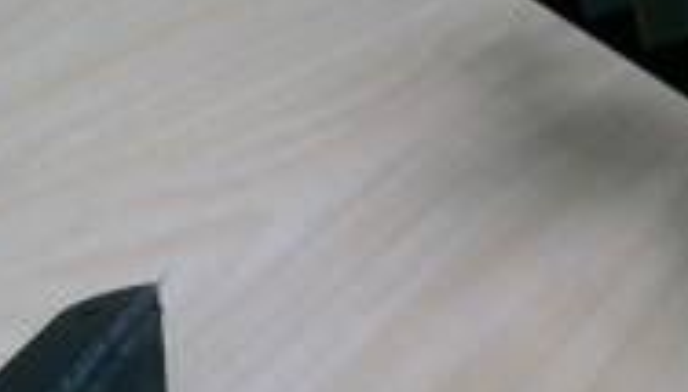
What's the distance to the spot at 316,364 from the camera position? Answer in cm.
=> Approx. 20.7 cm.
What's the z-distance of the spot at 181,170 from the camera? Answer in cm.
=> Approx. 24.8 cm.
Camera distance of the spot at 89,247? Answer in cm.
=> Approx. 21.8 cm.
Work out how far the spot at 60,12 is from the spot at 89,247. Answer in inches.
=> Approx. 4.4 in.
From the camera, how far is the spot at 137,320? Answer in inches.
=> Approx. 2.9 in.
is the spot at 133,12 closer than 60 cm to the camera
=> Yep.
